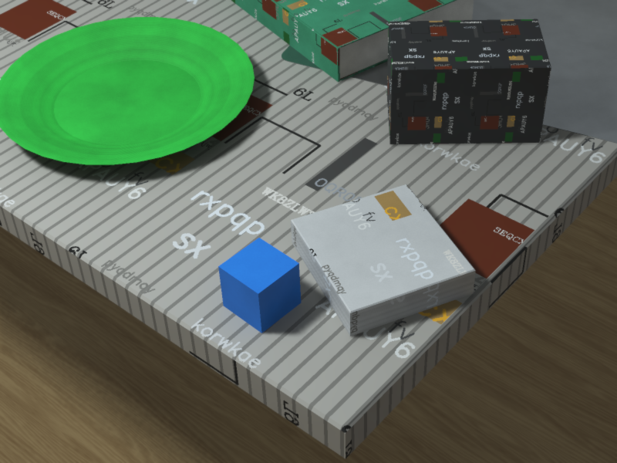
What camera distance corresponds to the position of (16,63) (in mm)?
866

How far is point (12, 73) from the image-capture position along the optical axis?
856mm

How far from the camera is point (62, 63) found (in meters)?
0.881

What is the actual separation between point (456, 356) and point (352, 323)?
90.8 cm

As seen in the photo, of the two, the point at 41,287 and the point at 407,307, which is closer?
the point at 407,307

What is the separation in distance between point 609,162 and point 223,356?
1.106 feet

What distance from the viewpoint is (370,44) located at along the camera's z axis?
865 millimetres

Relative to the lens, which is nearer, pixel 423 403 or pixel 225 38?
pixel 225 38

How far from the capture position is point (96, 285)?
724 mm

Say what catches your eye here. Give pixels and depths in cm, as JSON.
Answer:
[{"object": "box", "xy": [466, 81], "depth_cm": 75.7}, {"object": "plate", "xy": [124, 90], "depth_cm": 85.9}]

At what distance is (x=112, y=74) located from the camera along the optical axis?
87.8cm

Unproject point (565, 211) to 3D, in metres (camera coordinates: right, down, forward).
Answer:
(0.187, -0.015, 0.743)

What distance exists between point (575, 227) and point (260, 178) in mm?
1069

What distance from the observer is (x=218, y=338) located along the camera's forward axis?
2.149 feet

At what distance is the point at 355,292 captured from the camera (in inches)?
25.56

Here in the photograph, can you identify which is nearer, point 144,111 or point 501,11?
point 144,111

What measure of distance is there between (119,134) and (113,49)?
4.75 inches

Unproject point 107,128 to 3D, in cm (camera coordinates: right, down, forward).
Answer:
(-16.1, -8.3, 82.0)
